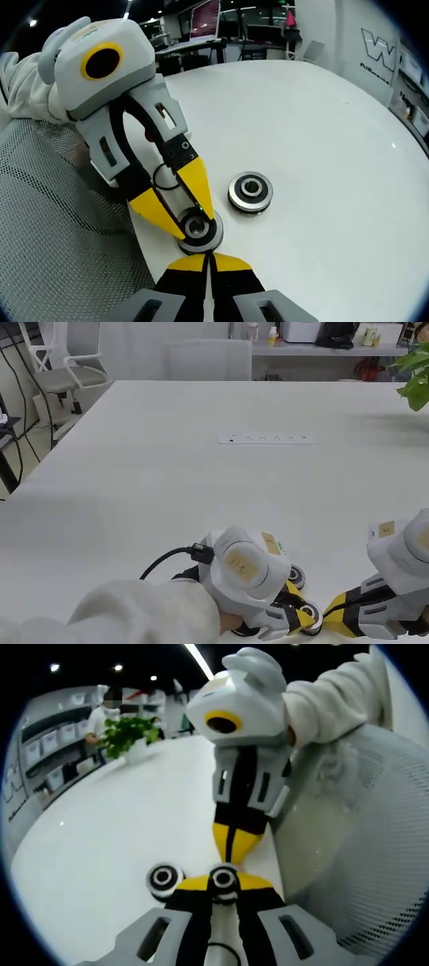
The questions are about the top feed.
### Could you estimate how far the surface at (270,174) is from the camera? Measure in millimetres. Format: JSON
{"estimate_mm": 171}

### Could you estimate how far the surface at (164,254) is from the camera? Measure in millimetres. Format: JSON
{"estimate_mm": 117}

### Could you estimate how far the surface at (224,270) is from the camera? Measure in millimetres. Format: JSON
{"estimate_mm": 73}

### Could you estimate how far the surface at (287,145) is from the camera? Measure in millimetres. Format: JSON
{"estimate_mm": 203}

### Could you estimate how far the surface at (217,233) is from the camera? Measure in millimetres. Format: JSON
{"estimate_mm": 115}

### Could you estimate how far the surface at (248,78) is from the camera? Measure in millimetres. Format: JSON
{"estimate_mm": 411}

